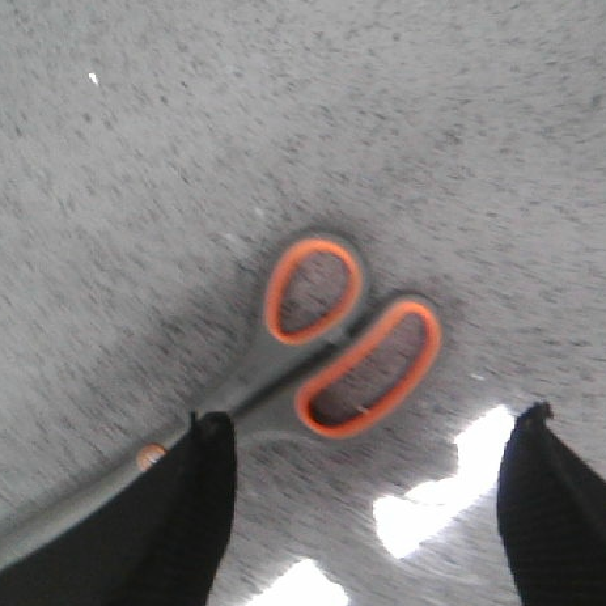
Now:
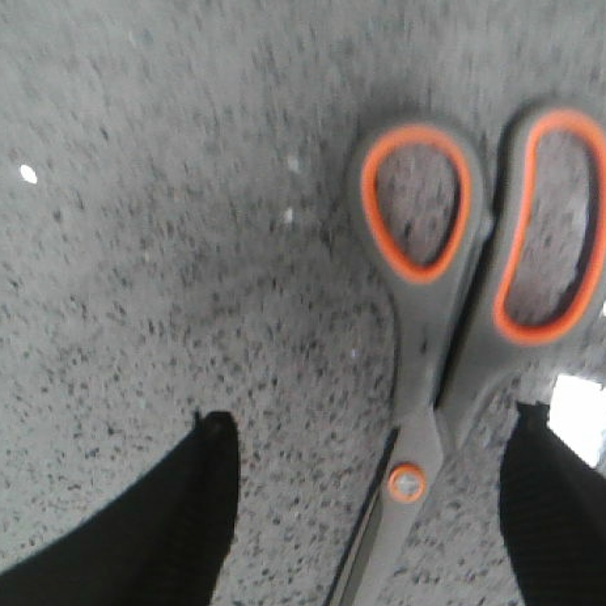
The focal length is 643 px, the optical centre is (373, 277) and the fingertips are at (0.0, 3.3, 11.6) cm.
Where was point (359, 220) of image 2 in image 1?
[270, 275]
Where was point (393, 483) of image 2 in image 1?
[142, 452]
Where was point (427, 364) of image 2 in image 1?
[236, 390]
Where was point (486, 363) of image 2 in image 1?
[273, 422]
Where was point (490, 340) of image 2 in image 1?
[284, 411]
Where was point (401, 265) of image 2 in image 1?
[272, 320]
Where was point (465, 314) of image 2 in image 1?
[282, 382]
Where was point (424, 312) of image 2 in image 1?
[259, 358]
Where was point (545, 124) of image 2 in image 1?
[414, 307]
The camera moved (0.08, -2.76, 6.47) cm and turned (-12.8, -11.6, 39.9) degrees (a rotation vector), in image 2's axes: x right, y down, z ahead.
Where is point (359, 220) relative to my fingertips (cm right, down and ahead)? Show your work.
Same point in image 1: (270, 275)
Lens distortion: small
With the camera's turn undone = (270, 275) rotated by (12.8, 11.6, -39.9) degrees = (365, 165)
Disparity in y = 165 - 220 = -55 px
Pixels from centre = 165 - 277 = -112 px
Depth = (focal length × move down - pixels from centre × move ahead) / disparity = (643 × (-2.76) - (-112) × 6.47) / (-55) = (-1774.68 - (-724.64)) / (-55) = -1050.04 / (-55) = 19.1 cm
Right of the camera = (x - centre x) × depth / focal length = (359 - 373) × 19.1 / 643 = -0.4 cm
Down from the camera = (y - centre y) × depth / focal length = (220 - 277) × 19.1 / 643 = -1.7 cm
Offset = (right, down, depth) - fingertips = (-0.4, -1.7, 19.1) - (0.0, 3.3, 11.6) = (-0.4, -5.0, 7.5) cm
Between the fingers? no
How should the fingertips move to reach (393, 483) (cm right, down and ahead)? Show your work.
Same point in image 1: (142, 452)
Lens distortion: small
With the camera's turn undone = (142, 452) rotated by (12.8, 11.6, -39.9) degrees = (384, 367)
Disparity in y = 367 - 483 = -116 px
Pixels from centre = 367 - 277 = 90 px
Depth = (focal length × move down - pixels from centre × move ahead) / disparity = (643 × (-2.76) - 90 × 6.47) / (-116) = (-1774.68 - 582.3) / (-116) = -2356.98 / (-116) = 20.3 cm
Right of the camera = (x - centre x) × depth / focal length = (393 - 373) × 20.3 / 643 = 0.6 cm
Down from the camera = (y - centre y) × depth / focal length = (483 - 277) × 20.3 / 643 = 6.5 cm
Offset = (right, down, depth) - fingertips = (0.6, 6.5, 20.3) - (0.0, 3.3, 11.6) = (0.6, 3.2, 8.7) cm
Between the fingers? no
